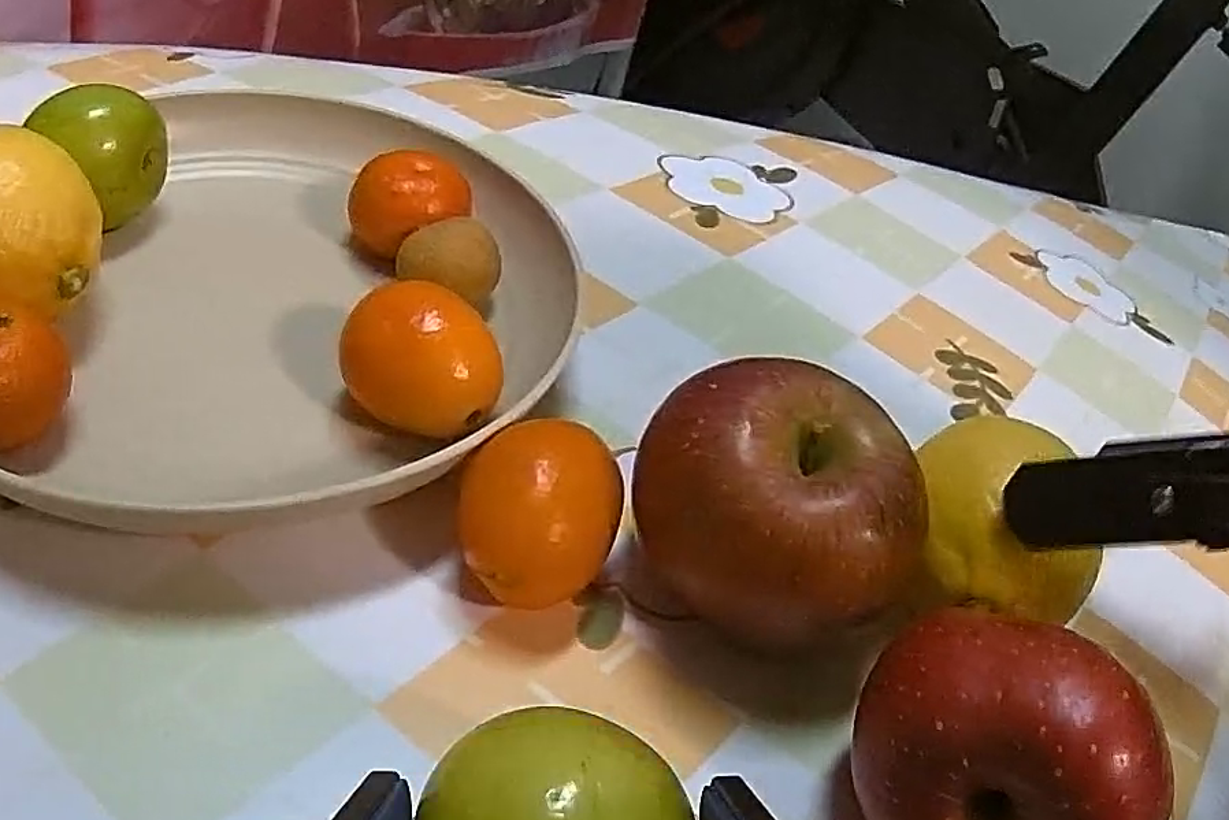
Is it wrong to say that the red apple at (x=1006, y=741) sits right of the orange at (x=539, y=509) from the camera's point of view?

No

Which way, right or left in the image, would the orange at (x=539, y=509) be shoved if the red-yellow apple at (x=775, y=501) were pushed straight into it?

Left

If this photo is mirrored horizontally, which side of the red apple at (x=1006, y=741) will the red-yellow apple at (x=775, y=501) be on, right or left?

Right

